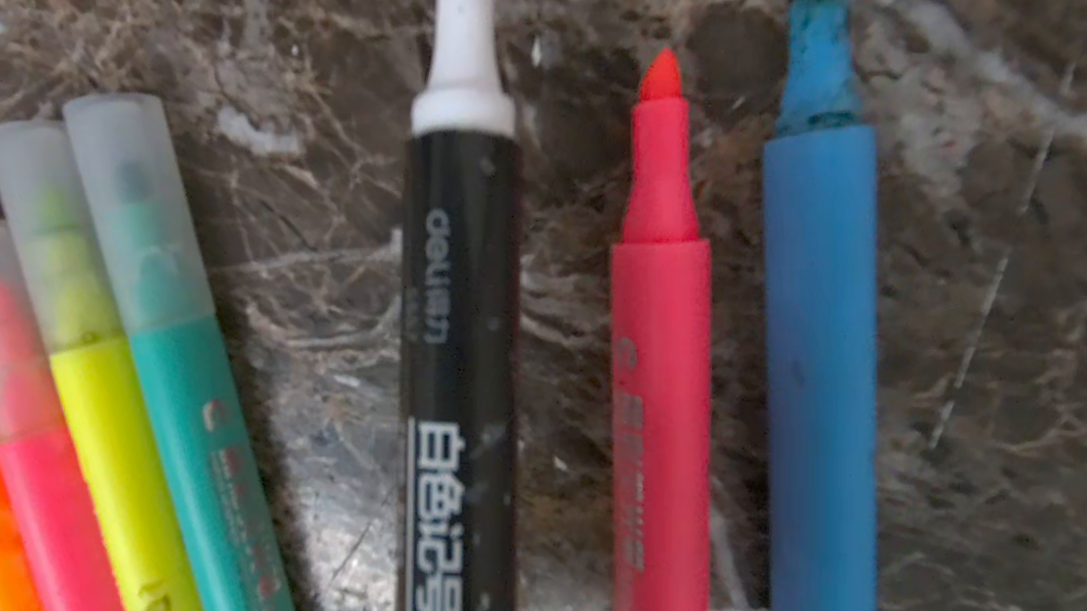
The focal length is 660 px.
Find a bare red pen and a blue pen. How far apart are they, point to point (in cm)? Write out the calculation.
Bare red pen: pixel (664, 260), depth ~ 9.8 cm
Blue pen: pixel (821, 156), depth ~ 9.3 cm
Difference in the image plane ~ 2.4 cm
Depth difference = 9.8 - 9.3 = 0.5 cm
Distance = sqrt(difference in the image plane**2 + depth difference**2) = sqrt(2.4**2 + 0.5**2) = 2.5 cm
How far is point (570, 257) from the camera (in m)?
0.112
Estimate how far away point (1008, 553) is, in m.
0.112
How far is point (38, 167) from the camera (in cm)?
11.0
